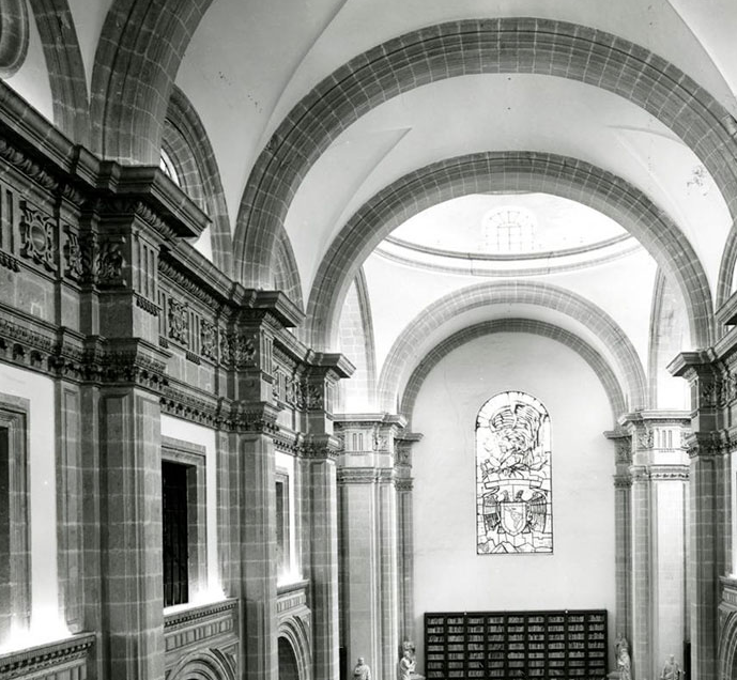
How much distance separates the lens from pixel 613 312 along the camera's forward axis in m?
32.1

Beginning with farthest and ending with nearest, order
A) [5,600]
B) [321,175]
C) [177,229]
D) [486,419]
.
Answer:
[486,419] > [321,175] > [177,229] > [5,600]

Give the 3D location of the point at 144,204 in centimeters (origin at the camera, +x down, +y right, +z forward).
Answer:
(-135, -222, 1146)

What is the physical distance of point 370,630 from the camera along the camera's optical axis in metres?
28.3

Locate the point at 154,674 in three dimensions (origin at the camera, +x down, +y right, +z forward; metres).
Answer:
(3.34, -2.14, 11.45)

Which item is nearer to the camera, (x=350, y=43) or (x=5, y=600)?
(x=5, y=600)

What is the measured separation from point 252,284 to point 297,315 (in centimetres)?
146

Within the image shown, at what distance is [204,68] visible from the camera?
14.6 meters

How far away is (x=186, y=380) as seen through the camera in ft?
48.2

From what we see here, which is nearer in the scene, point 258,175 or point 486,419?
point 258,175

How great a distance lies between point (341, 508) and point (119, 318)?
18882 millimetres

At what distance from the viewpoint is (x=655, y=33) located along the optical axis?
15924 millimetres

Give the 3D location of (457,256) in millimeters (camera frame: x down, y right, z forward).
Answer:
(-2304, 2434, 31747)

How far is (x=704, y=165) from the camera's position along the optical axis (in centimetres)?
1739

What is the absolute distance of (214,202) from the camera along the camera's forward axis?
16.2 meters

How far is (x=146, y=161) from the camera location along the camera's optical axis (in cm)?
1158

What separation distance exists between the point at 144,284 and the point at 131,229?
625mm

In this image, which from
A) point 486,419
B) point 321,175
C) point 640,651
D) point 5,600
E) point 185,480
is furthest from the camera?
point 486,419

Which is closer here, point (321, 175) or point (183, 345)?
point (183, 345)

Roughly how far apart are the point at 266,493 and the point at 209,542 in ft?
5.49

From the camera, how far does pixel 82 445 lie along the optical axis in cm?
1116

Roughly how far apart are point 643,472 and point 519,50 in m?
16.8

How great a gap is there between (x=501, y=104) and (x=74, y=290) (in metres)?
10.8
